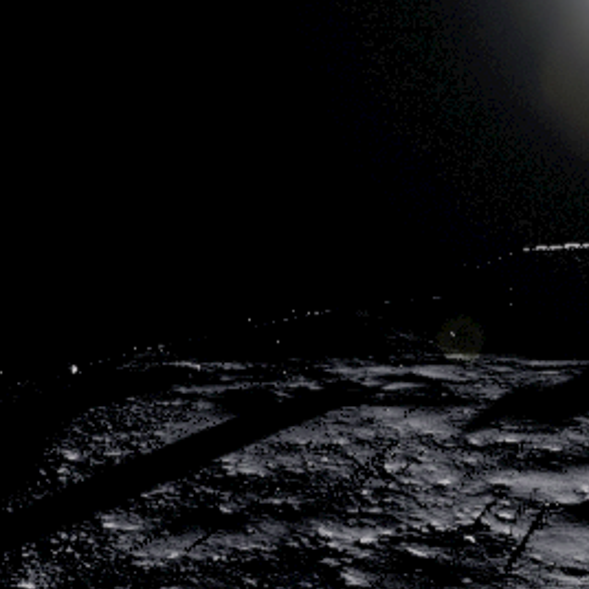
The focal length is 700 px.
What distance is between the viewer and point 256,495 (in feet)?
14.6

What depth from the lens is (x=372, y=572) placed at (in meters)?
3.22

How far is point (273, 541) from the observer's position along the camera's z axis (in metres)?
3.70

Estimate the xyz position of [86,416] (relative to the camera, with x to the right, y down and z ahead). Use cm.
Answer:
(-198, 124, 704)

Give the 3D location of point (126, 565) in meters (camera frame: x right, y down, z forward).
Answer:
(-0.87, 1.42, 3.58)

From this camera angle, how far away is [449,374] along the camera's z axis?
7.89 m

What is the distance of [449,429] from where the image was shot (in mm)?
5608

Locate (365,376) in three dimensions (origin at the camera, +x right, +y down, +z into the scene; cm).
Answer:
(83, 99, 807)

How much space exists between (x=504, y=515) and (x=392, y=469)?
1104 mm

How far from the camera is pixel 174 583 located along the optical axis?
10.9ft

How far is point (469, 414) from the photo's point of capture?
6.06 m

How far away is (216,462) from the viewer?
17.1 ft

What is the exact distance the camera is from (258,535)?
150 inches
